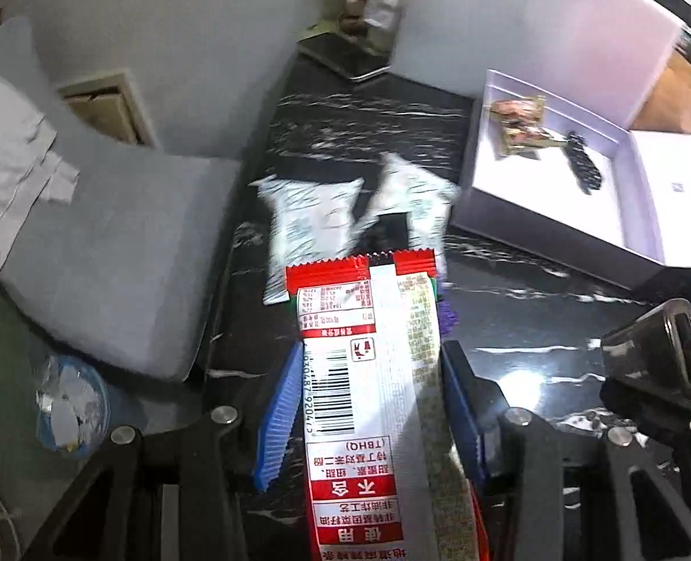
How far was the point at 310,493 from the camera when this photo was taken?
0.326 ft

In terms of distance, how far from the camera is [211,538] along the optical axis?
46mm

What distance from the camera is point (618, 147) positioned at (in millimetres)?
423

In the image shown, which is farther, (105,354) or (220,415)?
(105,354)

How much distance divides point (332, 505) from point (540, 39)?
56.5 centimetres

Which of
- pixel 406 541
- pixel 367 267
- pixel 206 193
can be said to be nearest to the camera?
pixel 406 541

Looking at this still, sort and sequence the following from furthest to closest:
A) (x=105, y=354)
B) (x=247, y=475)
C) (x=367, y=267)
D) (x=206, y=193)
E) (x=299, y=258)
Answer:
(x=206, y=193) > (x=105, y=354) > (x=299, y=258) > (x=367, y=267) > (x=247, y=475)

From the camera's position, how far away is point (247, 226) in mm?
370

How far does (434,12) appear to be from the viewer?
40.5cm

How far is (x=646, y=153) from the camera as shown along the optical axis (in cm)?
36.2

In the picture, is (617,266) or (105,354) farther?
(105,354)

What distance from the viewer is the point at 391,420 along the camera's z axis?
0.106 meters

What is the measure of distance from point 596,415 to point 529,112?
1.314 feet

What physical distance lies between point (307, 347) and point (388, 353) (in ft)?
0.088

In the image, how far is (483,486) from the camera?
0.066m

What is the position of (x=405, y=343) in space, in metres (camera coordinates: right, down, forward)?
(0.019, 0.021, 0.114)

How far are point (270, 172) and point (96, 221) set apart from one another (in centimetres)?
64.2

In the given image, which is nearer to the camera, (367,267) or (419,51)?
(367,267)

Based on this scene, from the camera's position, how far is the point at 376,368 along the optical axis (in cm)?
11.3

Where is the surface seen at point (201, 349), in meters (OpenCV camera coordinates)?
(-0.301, 0.147, 0.692)

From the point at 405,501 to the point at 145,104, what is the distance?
1166mm

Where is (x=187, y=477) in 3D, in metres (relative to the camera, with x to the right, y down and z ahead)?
(-0.033, 0.040, 0.060)

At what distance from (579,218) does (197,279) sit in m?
0.693
